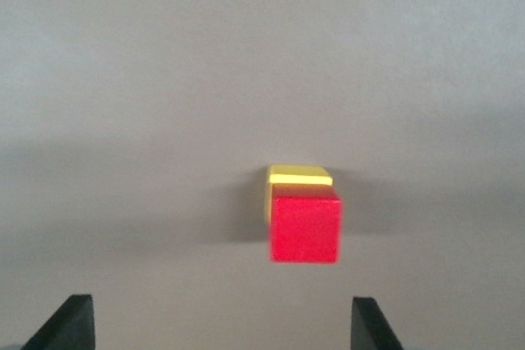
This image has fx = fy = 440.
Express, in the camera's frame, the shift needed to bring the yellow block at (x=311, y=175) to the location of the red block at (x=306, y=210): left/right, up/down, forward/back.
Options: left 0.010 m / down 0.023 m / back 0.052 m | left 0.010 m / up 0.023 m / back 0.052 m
left 0.010 m / down 0.023 m / back 0.052 m

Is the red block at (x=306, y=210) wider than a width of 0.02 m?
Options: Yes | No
Yes

